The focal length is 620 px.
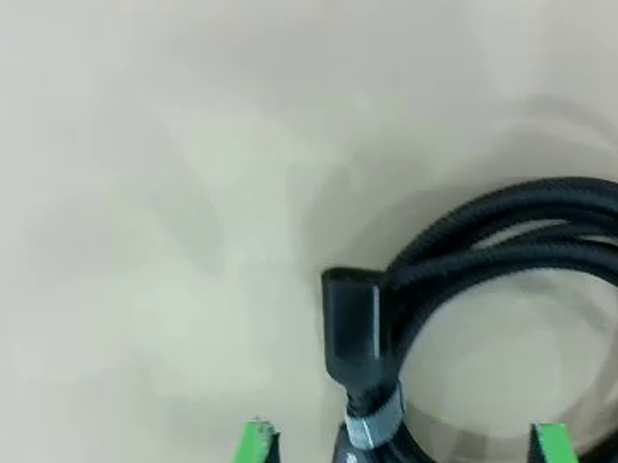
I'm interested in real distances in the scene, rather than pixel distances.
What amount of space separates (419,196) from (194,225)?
6.7 centimetres

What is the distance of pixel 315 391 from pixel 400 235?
0.199 ft

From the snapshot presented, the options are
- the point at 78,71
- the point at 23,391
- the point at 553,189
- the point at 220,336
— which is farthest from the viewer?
the point at 23,391

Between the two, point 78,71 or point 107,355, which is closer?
point 78,71

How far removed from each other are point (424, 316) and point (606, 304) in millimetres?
60

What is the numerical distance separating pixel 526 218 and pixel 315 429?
0.335ft

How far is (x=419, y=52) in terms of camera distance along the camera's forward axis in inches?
6.32

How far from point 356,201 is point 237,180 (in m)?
0.035

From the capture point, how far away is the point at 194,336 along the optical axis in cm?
19.9

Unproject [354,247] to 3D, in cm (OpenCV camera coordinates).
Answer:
(1.3, 0.5, 18.1)

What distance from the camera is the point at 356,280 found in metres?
0.154

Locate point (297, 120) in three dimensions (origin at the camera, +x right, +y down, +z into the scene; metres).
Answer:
(-0.003, -0.031, 0.172)

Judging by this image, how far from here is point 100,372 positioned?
0.689 feet

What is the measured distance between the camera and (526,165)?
166mm

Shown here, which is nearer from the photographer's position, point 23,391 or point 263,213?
point 263,213

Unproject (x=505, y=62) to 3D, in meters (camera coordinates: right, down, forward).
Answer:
(0.052, -0.046, 0.158)

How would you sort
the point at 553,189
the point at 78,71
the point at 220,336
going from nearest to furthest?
1. the point at 553,189
2. the point at 78,71
3. the point at 220,336

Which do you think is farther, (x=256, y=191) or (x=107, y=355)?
(x=107, y=355)

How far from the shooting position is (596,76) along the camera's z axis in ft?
0.507

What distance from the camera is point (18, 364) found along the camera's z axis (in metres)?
0.215

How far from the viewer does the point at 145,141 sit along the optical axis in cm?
18.0

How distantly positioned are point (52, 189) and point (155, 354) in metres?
0.065

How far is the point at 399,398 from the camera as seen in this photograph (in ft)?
0.576
